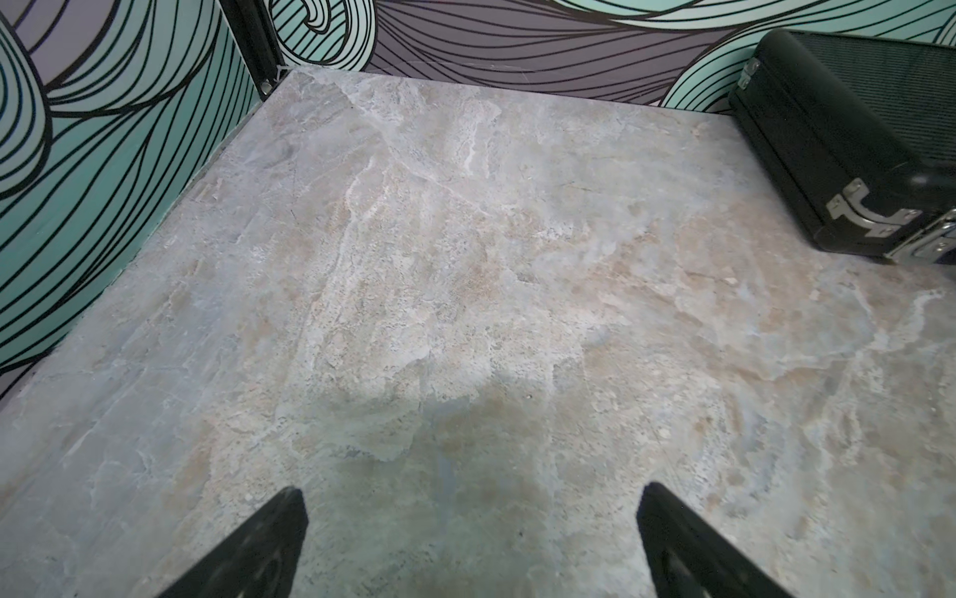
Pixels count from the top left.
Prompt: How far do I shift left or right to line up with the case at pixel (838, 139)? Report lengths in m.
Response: I'd say 0.255 metres right.

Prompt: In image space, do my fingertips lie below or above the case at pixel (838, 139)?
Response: The fingertips appear below the case at pixel (838, 139) in the frame.

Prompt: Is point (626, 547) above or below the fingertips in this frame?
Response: Point (626, 547) appears below the fingertips in the frame.

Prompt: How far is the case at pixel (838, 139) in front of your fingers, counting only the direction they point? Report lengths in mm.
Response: Roughly 194 millimetres.

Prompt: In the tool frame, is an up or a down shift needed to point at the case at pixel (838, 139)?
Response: Shift up.

